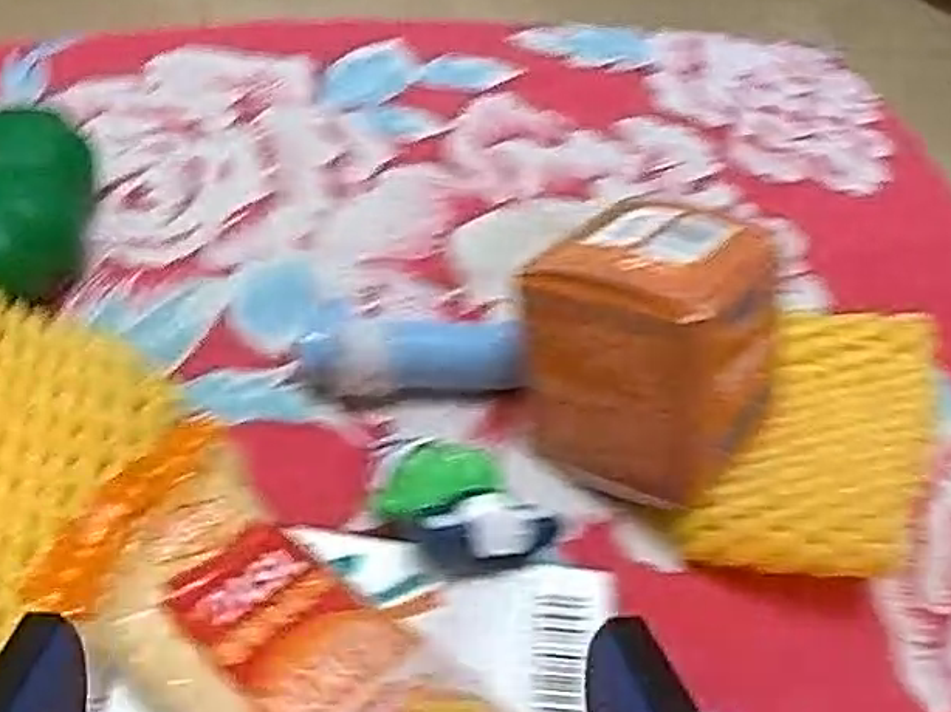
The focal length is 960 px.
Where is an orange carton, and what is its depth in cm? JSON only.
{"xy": [654, 314], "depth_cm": 17.5}
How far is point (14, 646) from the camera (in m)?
0.10
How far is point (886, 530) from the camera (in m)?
0.18
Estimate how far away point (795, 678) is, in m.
0.18
